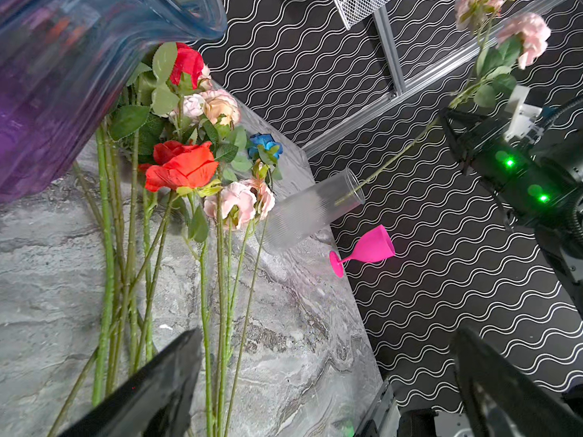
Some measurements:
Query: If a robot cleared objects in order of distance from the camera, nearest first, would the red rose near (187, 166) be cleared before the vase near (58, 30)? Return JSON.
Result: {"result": "no"}
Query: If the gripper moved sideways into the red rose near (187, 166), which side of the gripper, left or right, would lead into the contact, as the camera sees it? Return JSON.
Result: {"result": "left"}
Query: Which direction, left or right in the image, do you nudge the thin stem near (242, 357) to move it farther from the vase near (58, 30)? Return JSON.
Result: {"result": "right"}
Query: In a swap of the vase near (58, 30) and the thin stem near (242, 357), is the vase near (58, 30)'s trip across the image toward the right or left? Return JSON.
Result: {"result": "right"}
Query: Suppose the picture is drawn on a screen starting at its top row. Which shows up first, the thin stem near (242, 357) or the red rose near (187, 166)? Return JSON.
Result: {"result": "the red rose"}
